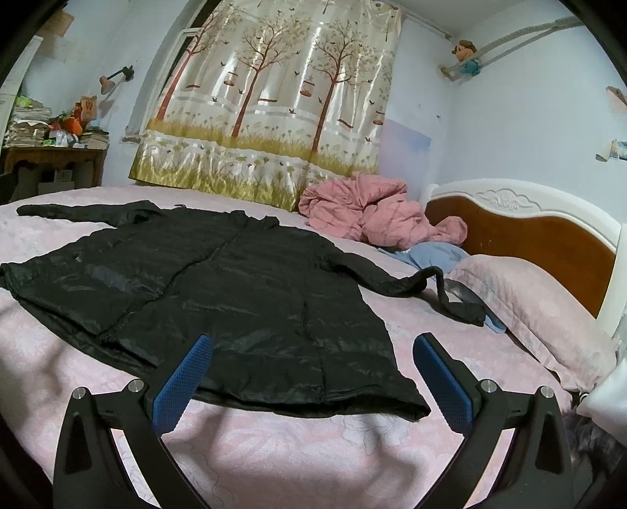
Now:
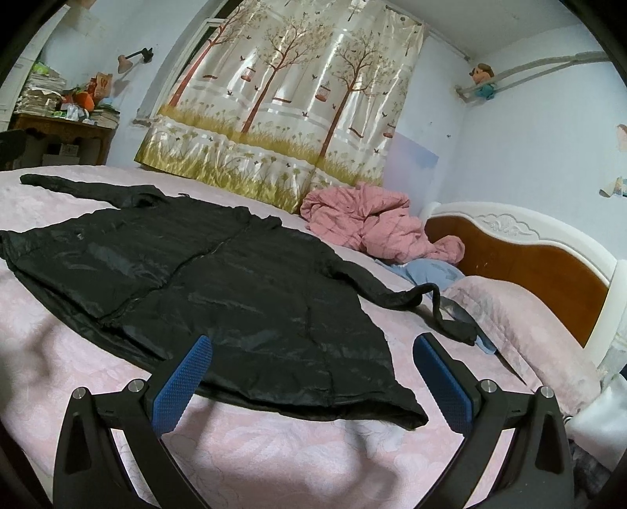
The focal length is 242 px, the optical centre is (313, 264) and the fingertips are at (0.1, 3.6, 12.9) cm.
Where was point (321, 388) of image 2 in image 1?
[313, 385]
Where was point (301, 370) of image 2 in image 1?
[294, 368]
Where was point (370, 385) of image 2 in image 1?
[367, 378]
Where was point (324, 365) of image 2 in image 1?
[318, 361]
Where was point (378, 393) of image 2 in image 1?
[374, 386]
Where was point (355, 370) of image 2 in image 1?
[352, 364]
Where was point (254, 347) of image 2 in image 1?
[247, 349]
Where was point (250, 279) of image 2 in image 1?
[245, 281]
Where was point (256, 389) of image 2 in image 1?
[248, 390]
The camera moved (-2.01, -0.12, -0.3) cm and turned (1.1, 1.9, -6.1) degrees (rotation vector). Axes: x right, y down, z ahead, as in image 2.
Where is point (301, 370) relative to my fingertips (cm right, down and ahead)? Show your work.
In image 1: (294, 368)
Lens distortion: small
Corrected for the turn = (294, 368) rotated by (-1.1, -1.9, 6.1) degrees = (274, 371)
Shift in x = 274 - 301 = -27 px
Pixels from centre = 274 - 313 = -39 px
Depth = (focal length * move right - pixels from centre * move ahead) / shift = (242 * (-2.01) - (-39) * (-0.3)) / (-27) = (-486.42 - 11.7) / (-27) = -498.12 / (-27) = 18.4 cm
Right of the camera: about -1.0 cm
Down from the camera: about 8.7 cm
From the fingertips = (right, down, depth) - fingertips = (-1.0, 8.7, 18.4) - (0.1, 3.6, 12.9) = (-1.1, 5.1, 5.5) cm
If I closed now, would that point be between the fingertips? no
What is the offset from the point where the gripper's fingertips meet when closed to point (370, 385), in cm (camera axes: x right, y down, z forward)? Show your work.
In image 1: (367, 378)
Lens distortion: too large to triangulate
Estimated depth: about 17.6 cm
Right of the camera: about 4.7 cm
Down from the camera: about 9.9 cm
From the fingertips = (right, down, depth) - fingertips = (4.7, 9.9, 17.6) - (0.1, 3.6, 12.9) = (4.6, 6.3, 4.7) cm
If I closed now, would that point be between the fingertips? no
